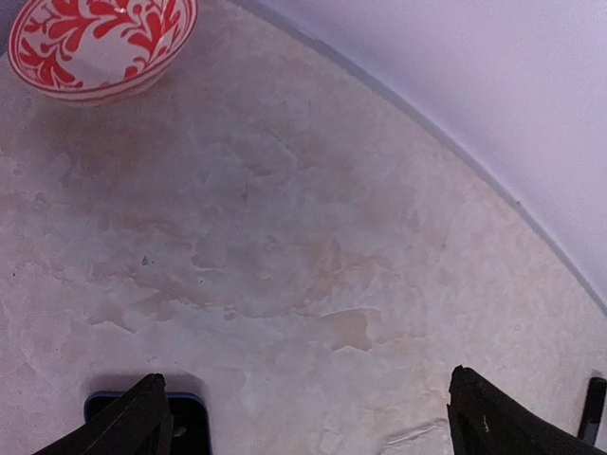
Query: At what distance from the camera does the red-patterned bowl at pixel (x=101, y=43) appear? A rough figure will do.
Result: 18 cm
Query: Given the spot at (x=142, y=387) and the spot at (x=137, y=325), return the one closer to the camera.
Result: the spot at (x=142, y=387)
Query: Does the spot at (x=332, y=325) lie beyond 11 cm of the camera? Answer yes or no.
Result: yes
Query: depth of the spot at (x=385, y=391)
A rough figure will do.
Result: 21 cm
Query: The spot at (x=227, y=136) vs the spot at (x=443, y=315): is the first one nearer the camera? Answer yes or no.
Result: yes
